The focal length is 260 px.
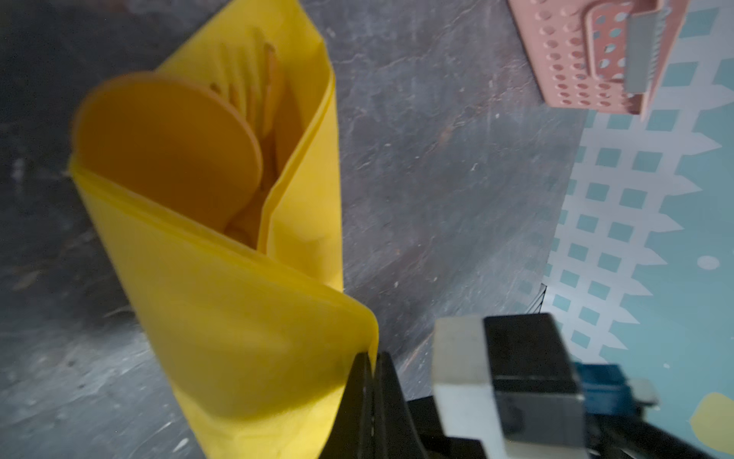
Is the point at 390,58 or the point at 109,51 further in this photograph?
the point at 390,58

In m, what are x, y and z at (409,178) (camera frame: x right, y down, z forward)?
(0.024, -0.026, 0.164)

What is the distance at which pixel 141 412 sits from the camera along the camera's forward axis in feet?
0.31

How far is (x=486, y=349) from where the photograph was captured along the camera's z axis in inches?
3.54

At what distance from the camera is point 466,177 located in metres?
0.21

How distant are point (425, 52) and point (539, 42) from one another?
0.411 feet

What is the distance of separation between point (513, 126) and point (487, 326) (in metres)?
0.21

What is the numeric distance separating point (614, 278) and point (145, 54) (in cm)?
69.6

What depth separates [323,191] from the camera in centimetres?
11.4

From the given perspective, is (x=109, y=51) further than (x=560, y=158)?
No

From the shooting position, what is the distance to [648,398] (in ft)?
0.30

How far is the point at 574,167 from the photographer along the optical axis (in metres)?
0.50

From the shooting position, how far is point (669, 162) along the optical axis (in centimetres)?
41.1

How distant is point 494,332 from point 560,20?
8.01 inches

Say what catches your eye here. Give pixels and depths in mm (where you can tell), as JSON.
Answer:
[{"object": "fork", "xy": [246, 91], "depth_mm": 89}, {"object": "spoon", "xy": [166, 146]}]

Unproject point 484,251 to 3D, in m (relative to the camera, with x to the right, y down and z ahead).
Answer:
(0.123, 0.030, 0.280)

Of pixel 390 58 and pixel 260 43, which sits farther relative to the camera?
pixel 390 58

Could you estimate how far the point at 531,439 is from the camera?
8.3 cm
